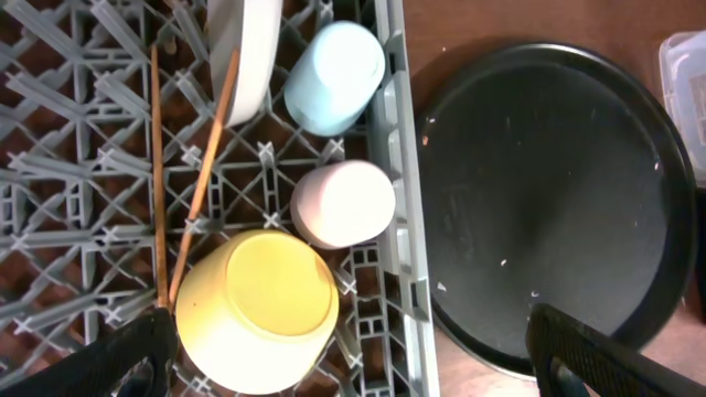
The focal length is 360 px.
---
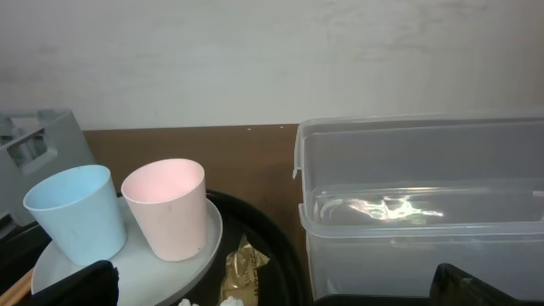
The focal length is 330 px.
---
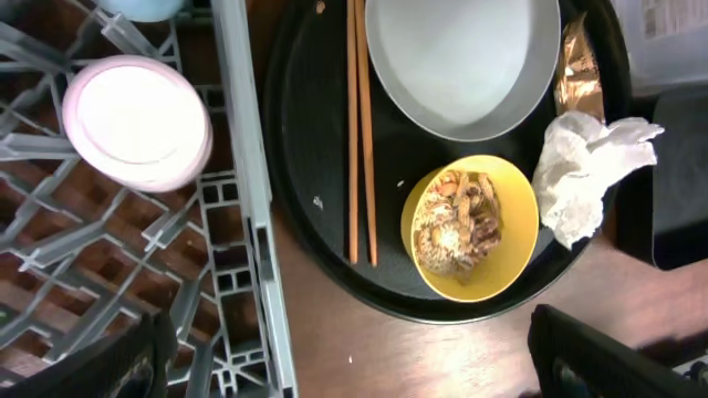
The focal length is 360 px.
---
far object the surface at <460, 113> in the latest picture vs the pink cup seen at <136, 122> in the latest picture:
the surface at <460, 113> in the latest picture
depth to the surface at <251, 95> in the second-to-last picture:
0.621 metres
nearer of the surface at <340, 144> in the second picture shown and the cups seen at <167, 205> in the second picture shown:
the cups seen at <167, 205> in the second picture shown
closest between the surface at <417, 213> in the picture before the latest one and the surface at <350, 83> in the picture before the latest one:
the surface at <417, 213> in the picture before the latest one
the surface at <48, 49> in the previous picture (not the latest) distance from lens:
0.629 metres
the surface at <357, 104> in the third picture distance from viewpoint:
0.295 metres
